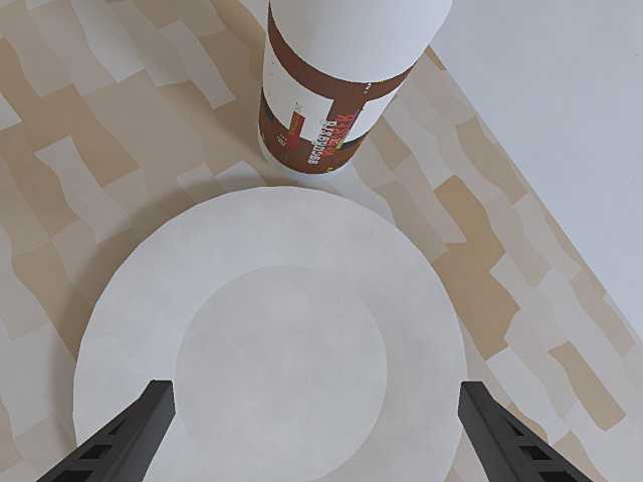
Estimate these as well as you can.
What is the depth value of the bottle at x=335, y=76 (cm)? 14.2
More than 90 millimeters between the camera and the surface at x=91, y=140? Yes
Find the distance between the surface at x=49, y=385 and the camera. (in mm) 202
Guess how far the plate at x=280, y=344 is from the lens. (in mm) 224
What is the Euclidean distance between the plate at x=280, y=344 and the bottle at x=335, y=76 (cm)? 14.5
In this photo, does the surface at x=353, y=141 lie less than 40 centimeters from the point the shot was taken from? Yes
